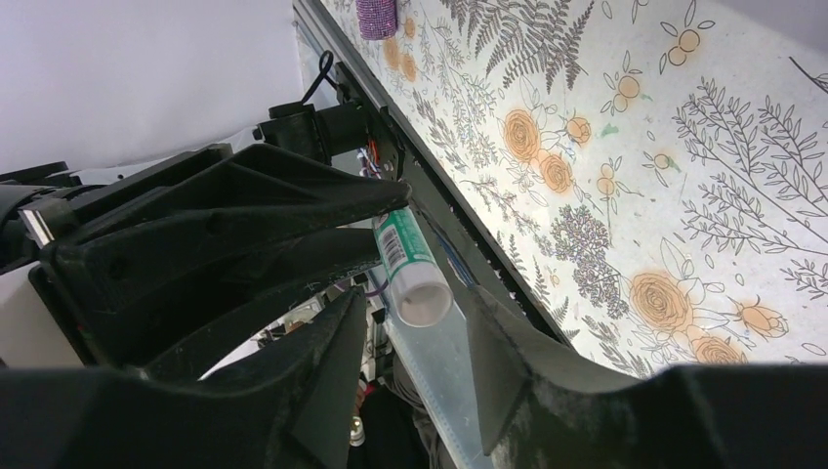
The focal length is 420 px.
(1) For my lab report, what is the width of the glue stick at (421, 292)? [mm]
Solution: Probably around 18 millimetres.
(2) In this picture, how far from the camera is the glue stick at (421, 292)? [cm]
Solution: About 14.1 centimetres from the camera.
